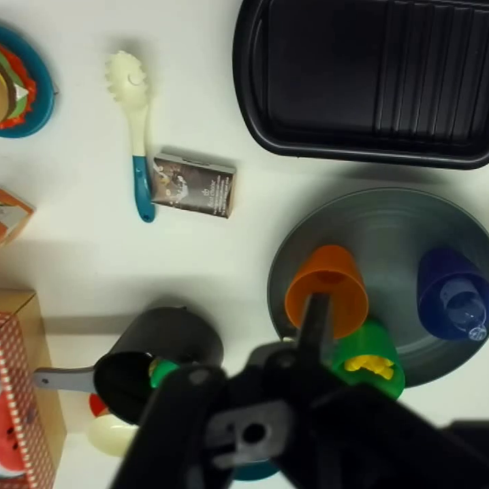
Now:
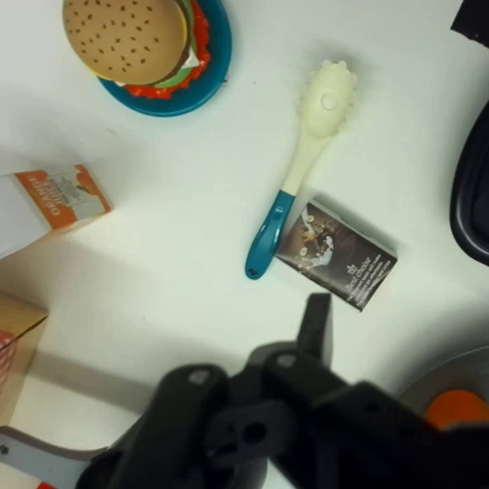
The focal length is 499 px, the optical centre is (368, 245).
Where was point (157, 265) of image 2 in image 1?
[85, 235]
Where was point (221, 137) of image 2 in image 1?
[77, 133]
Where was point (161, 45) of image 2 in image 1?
out of view
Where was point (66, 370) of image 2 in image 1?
[68, 323]
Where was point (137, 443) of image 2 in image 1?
on the gripper
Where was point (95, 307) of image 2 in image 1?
[63, 277]
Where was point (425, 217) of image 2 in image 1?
[244, 135]
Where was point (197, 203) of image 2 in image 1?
[87, 184]
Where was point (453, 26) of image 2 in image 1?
out of view
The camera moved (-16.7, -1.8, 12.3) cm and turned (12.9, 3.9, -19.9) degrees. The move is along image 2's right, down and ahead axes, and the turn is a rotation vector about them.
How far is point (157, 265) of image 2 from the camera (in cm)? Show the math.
Match in image 1: (85, 235)
Lens distortion: small
Corrected for the turn = (85, 235) rotated by (-12.9, -3.9, 19.9) degrees = (41, 241)
Shift in x = 41 - 157 = -116 px
Pixels from centre = 41 - 368 = -327 px
Depth = (focal length · move right - pixels from centre · move ahead) / shift = (499 · (-16.7) - (-327) · 12.3) / (-116) = (-8333.3 - (-4022.1)) / (-116) = -4311.2 / (-116) = 37.2 cm
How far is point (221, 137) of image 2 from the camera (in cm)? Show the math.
Match in image 1: (77, 133)
Lens distortion: small
Corrected for the turn = (77, 133) rotated by (-12.9, -3.9, 19.9) degrees = (82, 146)
Shift in x = 82 - 221 = -139 px
Pixels from centre = 82 - 368 = -286 px
Depth = (focal length · move right - pixels from centre · move ahead) / shift = (499 · (-16.7) - (-286) · 12.3) / (-139) = (-8333.3 - (-3517.8)) / (-139) = -4815.5 / (-139) = 34.6 cm
